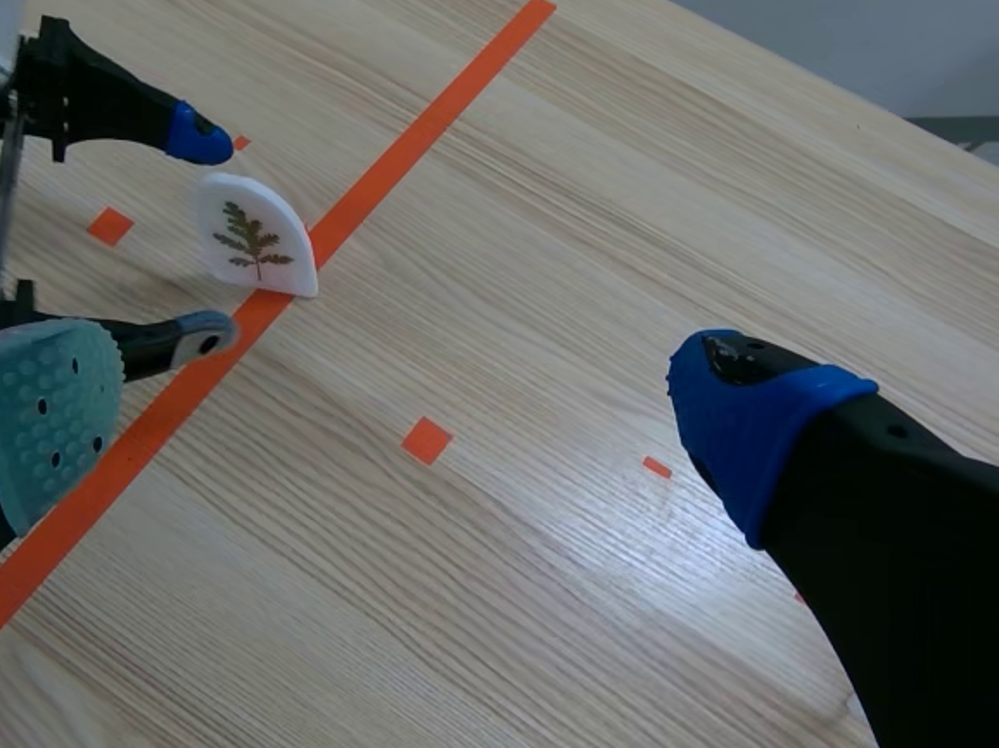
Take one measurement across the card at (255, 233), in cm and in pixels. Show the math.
Real size ~ 5.5 cm
Edge pixels: (197, 223), (310, 244)
Apparent size = sqrt((310 - 197)**2 + (244 - 223)**2) = 115 px
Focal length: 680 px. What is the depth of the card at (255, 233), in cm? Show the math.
Depth = focal length * real size / apparent size = 680 * 5.5 / 115 = 32.5 cm
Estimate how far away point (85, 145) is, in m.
0.397
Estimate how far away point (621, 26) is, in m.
0.490
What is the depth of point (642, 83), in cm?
46.7
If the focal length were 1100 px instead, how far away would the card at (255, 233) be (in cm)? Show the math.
Depth = focal length * real size / apparent size = 1100 * 5.5 / 115 = 52.6 cm
